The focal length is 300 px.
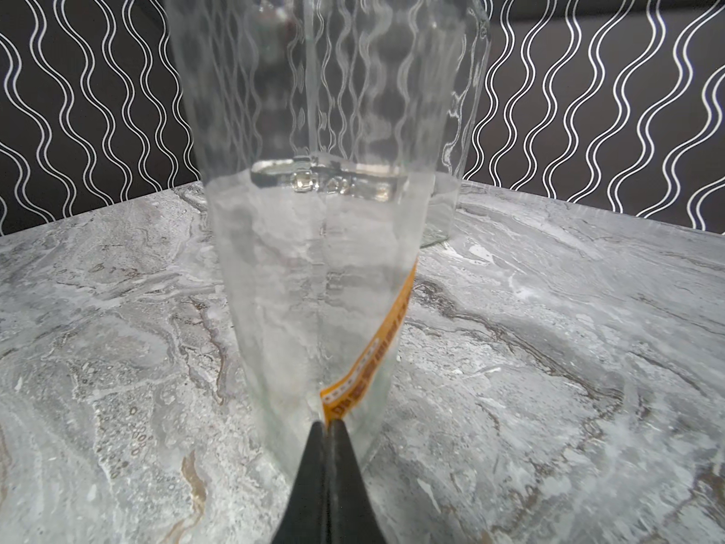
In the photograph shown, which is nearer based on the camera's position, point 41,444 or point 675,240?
point 41,444

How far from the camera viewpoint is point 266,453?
6.42 inches

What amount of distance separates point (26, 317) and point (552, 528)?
15.05 inches

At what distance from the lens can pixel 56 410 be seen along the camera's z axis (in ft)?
0.55

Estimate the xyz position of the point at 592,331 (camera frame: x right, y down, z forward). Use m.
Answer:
(0.178, 0.043, 0.260)

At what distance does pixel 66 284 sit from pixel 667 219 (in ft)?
2.41

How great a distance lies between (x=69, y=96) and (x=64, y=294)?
1.048ft

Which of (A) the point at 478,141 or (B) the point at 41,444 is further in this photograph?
(A) the point at 478,141

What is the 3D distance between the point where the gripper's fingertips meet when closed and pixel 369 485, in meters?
0.08

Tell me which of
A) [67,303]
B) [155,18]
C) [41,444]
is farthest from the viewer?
[155,18]

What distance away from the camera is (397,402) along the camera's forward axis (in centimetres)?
19.6

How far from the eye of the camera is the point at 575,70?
1.502 feet

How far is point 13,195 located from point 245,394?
47.9 cm

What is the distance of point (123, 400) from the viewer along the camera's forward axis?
0.18m

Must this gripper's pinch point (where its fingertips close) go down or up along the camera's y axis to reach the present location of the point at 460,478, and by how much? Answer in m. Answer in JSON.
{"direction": "down", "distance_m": 0.050}

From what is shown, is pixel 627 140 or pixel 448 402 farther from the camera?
pixel 627 140

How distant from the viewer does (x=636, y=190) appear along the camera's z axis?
472 millimetres

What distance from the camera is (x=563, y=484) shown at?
0.17m

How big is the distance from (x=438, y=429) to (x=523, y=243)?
0.863 feet

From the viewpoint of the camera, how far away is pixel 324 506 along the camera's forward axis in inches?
2.54

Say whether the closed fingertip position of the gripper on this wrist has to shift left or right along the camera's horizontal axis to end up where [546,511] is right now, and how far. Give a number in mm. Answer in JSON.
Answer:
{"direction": "right", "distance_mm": 96}

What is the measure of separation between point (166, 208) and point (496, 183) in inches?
21.40

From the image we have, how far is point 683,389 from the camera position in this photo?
0.22 meters

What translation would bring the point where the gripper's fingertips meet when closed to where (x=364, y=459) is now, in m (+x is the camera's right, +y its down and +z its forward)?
(0.010, 0.044, 0.070)

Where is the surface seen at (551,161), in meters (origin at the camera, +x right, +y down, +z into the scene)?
(0.294, -0.163, 0.513)

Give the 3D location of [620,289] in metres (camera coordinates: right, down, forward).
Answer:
(0.235, 0.015, 0.308)

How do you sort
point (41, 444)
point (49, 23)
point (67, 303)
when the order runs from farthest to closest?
point (49, 23), point (67, 303), point (41, 444)
